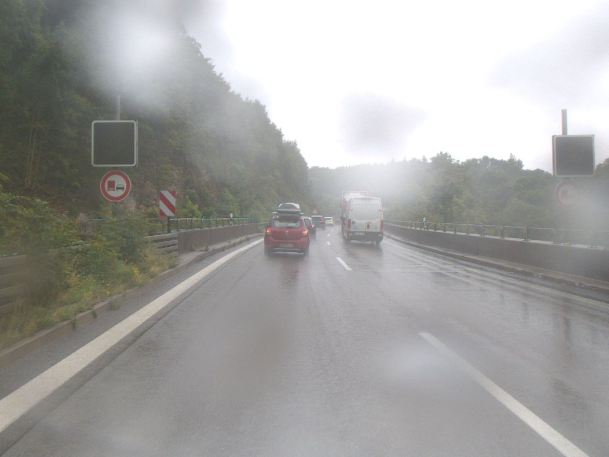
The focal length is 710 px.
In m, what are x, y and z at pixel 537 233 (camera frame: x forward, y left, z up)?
(19.60, -6.43, -0.13)

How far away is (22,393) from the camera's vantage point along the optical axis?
19.9 feet

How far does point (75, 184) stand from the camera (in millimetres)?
17384

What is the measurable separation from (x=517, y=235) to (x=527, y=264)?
795 millimetres

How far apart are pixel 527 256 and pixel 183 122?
9976mm

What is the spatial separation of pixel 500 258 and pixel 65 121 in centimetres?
1199

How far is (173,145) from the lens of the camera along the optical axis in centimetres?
1772

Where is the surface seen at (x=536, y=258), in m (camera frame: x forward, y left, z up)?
(19.51, -6.35, -0.79)

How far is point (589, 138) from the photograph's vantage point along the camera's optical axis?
69.6 ft

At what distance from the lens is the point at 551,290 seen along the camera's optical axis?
63.9 ft

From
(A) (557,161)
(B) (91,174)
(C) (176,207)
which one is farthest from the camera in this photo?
(C) (176,207)

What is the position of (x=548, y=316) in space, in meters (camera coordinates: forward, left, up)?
(19.47, -6.66, -2.30)

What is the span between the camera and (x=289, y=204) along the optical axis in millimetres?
26025

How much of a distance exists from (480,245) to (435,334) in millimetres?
10982

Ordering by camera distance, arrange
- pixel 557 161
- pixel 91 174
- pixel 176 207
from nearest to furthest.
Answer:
pixel 91 174 → pixel 557 161 → pixel 176 207

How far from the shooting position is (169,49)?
17499mm

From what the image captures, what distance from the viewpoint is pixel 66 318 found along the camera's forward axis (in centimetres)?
923

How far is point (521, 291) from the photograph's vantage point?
19.6m

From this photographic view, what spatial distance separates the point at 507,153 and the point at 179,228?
30.4 ft

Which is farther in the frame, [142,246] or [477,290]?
[477,290]

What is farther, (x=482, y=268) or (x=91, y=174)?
(x=482, y=268)

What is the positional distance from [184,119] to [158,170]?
137 centimetres
